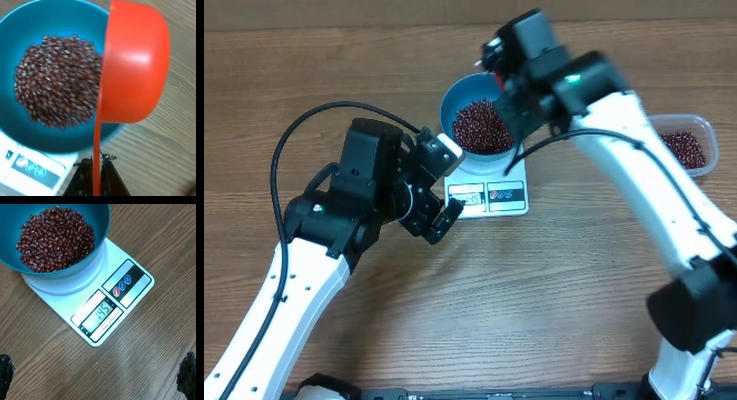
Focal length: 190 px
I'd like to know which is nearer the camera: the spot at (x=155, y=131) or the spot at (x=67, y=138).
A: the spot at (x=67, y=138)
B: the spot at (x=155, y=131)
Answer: A: the spot at (x=67, y=138)
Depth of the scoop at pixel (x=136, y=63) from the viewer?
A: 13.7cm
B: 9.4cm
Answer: B: 9.4cm
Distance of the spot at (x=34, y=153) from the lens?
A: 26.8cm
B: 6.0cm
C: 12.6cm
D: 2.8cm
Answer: A: 26.8cm
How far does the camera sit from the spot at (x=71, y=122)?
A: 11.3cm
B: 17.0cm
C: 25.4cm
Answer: C: 25.4cm
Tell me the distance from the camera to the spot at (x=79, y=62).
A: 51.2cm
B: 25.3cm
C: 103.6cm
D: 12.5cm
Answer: B: 25.3cm
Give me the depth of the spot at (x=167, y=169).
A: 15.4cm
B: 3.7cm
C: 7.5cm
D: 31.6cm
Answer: D: 31.6cm
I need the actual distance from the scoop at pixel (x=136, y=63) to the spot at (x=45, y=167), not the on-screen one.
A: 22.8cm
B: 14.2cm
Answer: A: 22.8cm
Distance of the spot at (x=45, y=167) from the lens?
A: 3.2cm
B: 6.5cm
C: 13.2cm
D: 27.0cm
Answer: D: 27.0cm
